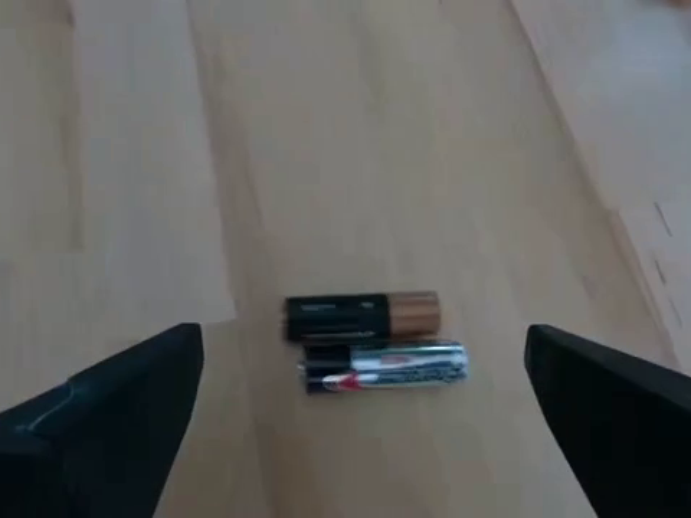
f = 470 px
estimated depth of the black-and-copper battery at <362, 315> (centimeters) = 14.3
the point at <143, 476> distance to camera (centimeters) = 7.7
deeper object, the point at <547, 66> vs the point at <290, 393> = point at <547, 66>
